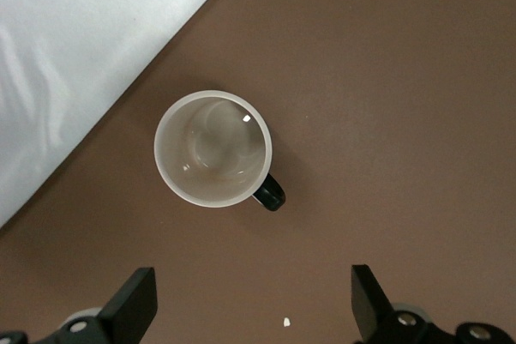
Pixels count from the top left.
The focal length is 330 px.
What's the left-right separation from the fingertips to the mug at (213,149)? Roughly is fine. 0.05m left.
i need the depth for the small white crumb at (287,320)
Roughly is fine. 0.38m.
Given the gripper's current pointing direction, how far ahead of the fingertips is the mug at (213,149)? Roughly is fine. 0.19m.
sideways + vertical offset from gripper axis to the small white crumb at (287,320)
Roughly is fine. 0.03m right / 0.16m down.
